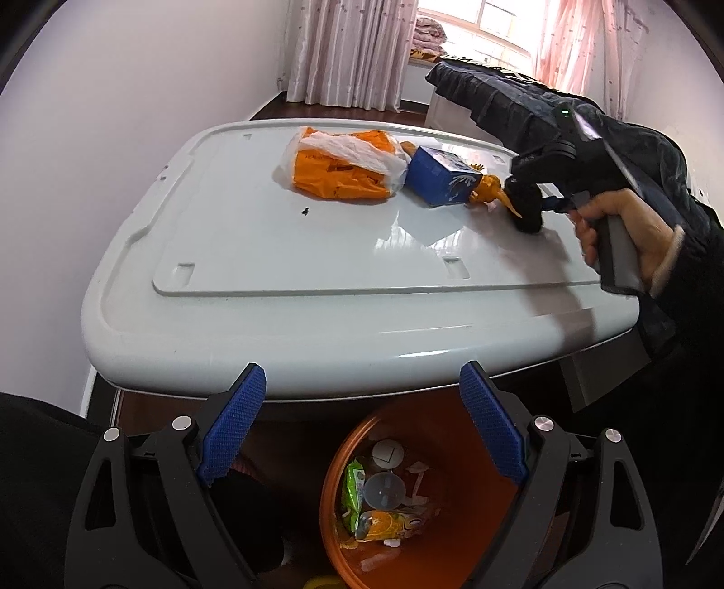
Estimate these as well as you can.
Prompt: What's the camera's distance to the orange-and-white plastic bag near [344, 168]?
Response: 26.6 centimeters.

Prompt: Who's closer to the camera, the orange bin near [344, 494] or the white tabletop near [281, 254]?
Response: The white tabletop.

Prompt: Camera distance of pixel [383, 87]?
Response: 156.8 centimeters.

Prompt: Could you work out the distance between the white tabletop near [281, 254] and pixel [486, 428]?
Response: 18.6 centimeters.

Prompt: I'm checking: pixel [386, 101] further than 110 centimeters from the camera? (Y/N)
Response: Y.

